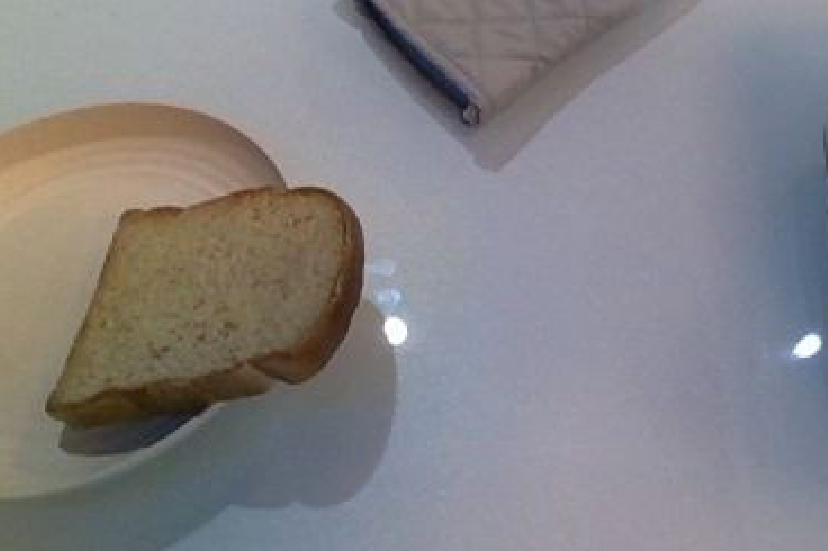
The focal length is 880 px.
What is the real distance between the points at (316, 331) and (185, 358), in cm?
6.2
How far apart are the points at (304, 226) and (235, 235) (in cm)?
3.9
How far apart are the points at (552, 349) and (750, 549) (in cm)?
13.4
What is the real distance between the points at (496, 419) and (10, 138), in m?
0.34
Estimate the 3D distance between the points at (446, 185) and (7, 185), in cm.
24.6
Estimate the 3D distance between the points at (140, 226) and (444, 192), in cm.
16.4
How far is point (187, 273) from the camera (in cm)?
42.8
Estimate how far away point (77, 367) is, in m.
0.41
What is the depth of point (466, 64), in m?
0.53
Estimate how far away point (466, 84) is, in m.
0.53
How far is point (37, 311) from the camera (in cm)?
45.9
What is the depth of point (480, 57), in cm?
52.8
